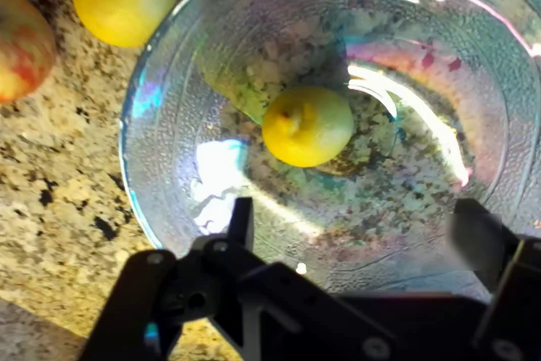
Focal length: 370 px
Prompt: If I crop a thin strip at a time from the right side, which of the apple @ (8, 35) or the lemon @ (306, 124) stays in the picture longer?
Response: the apple

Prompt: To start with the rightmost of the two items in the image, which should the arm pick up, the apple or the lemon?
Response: the lemon

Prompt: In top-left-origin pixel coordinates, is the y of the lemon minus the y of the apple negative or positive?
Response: positive

